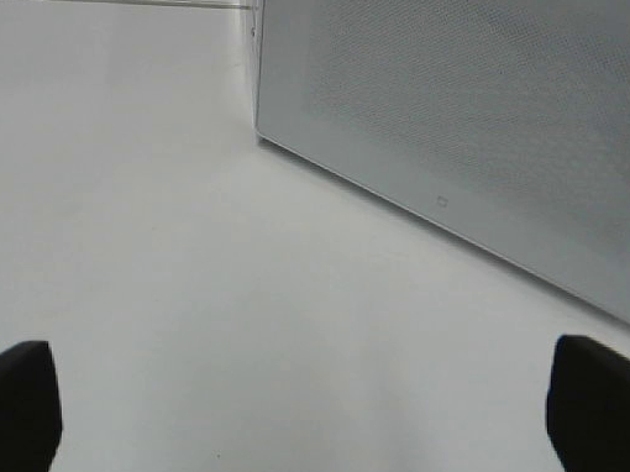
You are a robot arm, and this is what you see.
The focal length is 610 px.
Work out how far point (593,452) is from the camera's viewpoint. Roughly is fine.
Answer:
approximately 108 mm
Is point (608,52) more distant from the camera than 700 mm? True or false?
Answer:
false
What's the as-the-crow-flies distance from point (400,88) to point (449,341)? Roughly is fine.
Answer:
approximately 177 mm
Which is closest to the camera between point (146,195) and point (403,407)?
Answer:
point (403,407)
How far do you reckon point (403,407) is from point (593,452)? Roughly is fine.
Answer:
approximately 293 mm
